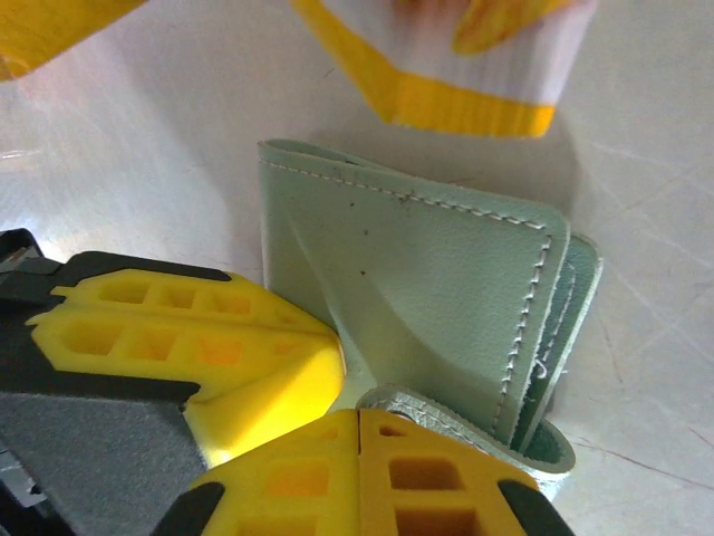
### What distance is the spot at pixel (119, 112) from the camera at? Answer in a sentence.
The z-distance from the camera to the spot at pixel (119, 112) is 171 mm.

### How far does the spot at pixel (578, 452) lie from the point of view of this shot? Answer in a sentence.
The camera sees the spot at pixel (578, 452) at a depth of 91 mm.

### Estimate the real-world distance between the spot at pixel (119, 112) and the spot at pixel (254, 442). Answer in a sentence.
The straight-line distance between the spot at pixel (119, 112) and the spot at pixel (254, 442) is 146 mm.

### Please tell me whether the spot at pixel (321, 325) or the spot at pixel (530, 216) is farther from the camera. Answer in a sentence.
Of the two, the spot at pixel (321, 325) and the spot at pixel (530, 216), the farther is the spot at pixel (321, 325).

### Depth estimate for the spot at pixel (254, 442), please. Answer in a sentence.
The distance between the lens and the spot at pixel (254, 442) is 87 mm.

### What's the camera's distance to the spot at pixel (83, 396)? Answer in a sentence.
The estimated depth of the spot at pixel (83, 396) from the camera is 73 mm.

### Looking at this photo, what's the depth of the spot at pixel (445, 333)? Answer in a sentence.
The spot at pixel (445, 333) lies at roughly 85 mm from the camera.

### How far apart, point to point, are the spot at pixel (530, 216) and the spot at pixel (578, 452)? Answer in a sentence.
The distance of the spot at pixel (530, 216) from the spot at pixel (578, 452) is about 55 mm.

